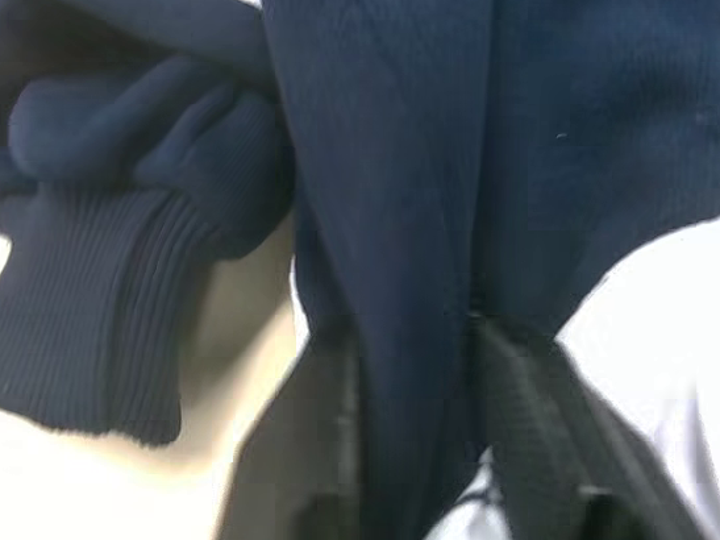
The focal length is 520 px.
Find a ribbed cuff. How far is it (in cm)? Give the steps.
Location: (67, 345)
Opposite edges: (54, 426), (92, 196)
Apparent span = sqrt((92 - 54)**2 + (426 - 196)**2) = 233 px
Actual span ~ 5.0 cm
Distance from the camera = focal length * actual span / apparent span = 520 * 5.0 / 233 = 11.2 cm
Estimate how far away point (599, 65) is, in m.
0.09
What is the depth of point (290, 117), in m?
0.08
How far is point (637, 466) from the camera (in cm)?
6.0
